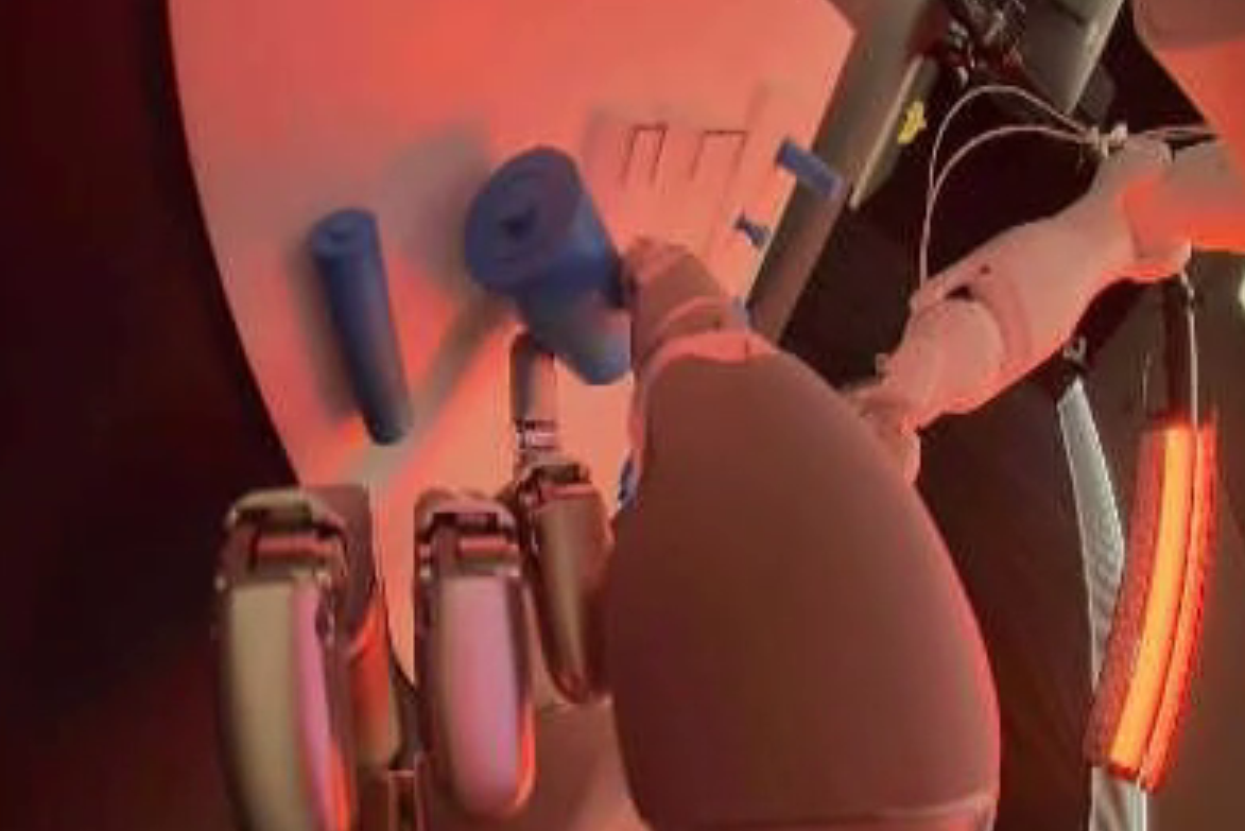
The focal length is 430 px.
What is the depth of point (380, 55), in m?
0.062
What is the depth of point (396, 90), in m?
0.070
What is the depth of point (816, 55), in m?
0.222
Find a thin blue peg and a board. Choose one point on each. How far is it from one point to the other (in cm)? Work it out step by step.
Thin blue peg: at (364, 316), depth: about 7.7 cm
Board: at (421, 39), depth: about 6.7 cm
Offset across the image: about 4.8 cm
Depth offset = 7.7 - 6.7 = 1.0 cm
Straight-line distance = sqrt(offset across the image^2 + depth offset^2) = sqrt(4.8^2 + 1.0^2) = 4.9 cm
